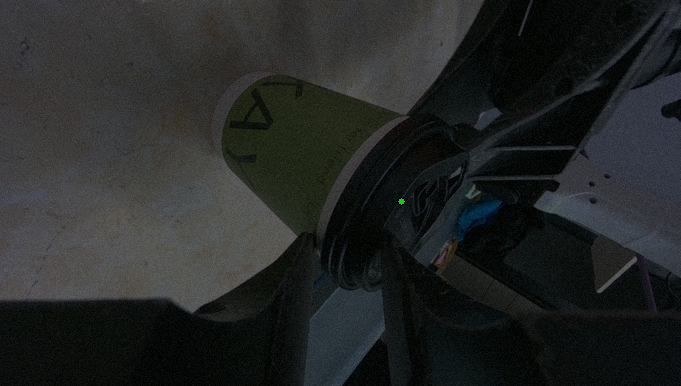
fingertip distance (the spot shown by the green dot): 3 centimeters
